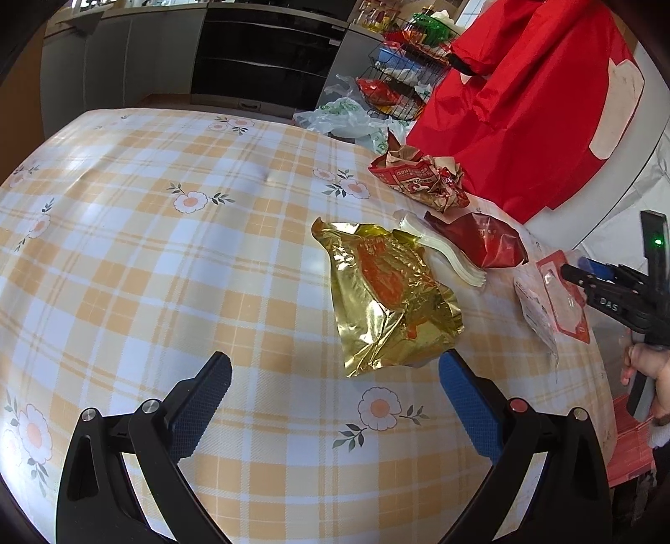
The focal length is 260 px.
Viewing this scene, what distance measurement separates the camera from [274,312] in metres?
0.162

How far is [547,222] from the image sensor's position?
463mm

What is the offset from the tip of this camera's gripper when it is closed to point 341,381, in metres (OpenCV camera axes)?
(0.006, 0.029, 0.020)

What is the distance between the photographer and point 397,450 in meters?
0.133

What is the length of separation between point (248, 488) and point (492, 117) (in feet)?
1.704

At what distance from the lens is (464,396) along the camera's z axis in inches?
3.22

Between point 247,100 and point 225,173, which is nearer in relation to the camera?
point 225,173

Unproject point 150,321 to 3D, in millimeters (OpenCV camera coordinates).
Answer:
(-112, 26, 127)

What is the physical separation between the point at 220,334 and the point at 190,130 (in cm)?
27.8

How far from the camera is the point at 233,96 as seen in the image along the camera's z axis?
131.5cm

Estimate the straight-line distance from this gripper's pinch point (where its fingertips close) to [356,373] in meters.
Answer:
0.036

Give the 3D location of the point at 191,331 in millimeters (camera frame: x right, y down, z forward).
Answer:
(-84, 32, 134)

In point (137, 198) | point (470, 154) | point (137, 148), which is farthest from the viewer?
point (470, 154)

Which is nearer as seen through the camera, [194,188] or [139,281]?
[139,281]

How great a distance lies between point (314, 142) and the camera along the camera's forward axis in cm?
32.5

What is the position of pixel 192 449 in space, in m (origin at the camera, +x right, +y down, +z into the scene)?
(-0.048, 0.059, 0.064)

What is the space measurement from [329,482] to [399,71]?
123.4 centimetres

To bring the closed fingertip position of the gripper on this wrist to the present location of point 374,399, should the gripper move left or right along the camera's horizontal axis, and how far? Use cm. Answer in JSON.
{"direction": "right", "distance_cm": 2.7}

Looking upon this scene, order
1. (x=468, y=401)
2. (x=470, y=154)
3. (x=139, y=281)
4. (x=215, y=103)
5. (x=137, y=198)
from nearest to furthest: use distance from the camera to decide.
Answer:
(x=468, y=401), (x=139, y=281), (x=137, y=198), (x=470, y=154), (x=215, y=103)

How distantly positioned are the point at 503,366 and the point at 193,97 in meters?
2.010

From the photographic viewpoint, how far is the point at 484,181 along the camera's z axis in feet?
1.334

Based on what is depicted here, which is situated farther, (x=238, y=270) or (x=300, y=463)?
(x=238, y=270)

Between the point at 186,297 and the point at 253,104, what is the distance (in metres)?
1.765

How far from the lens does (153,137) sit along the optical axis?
22.7cm

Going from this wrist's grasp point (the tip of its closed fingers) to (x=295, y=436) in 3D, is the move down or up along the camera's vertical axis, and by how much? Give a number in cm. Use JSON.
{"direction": "down", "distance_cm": 5.2}

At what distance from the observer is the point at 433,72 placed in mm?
823

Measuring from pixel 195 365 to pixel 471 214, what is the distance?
29.7 centimetres
